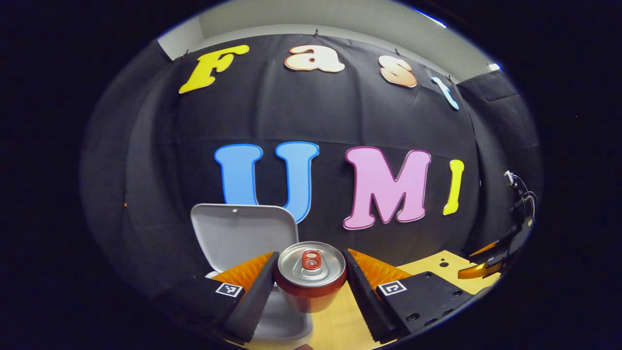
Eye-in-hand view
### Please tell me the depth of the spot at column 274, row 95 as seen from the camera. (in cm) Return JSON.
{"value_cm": 45.2}

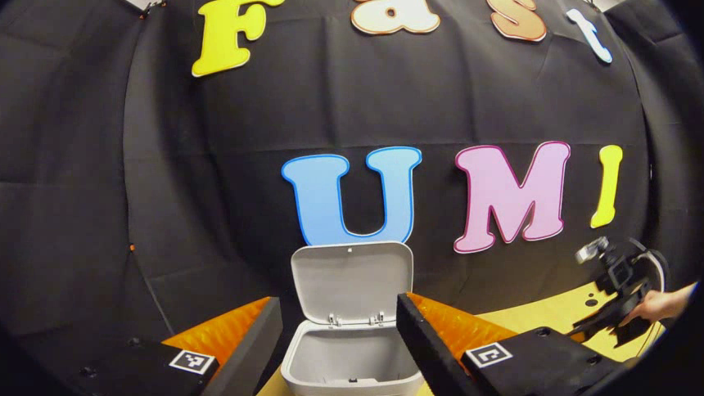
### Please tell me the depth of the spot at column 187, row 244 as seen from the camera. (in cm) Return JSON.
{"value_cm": 64.2}

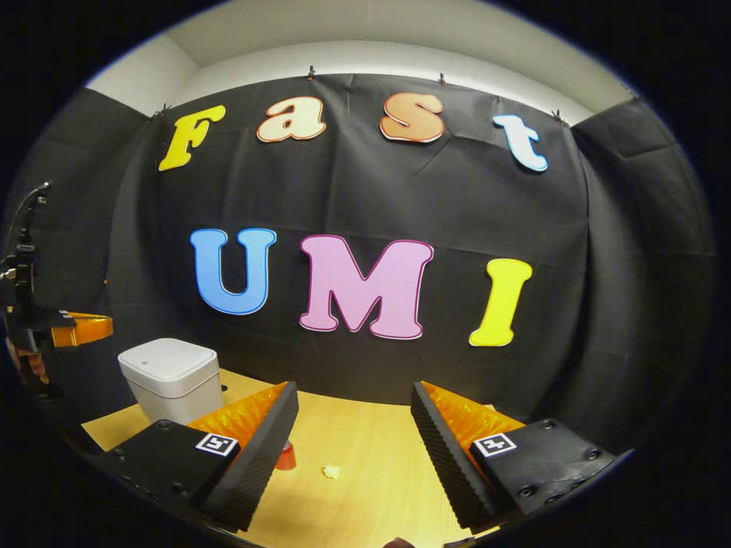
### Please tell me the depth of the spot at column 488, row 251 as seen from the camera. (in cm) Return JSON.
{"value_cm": 65.5}

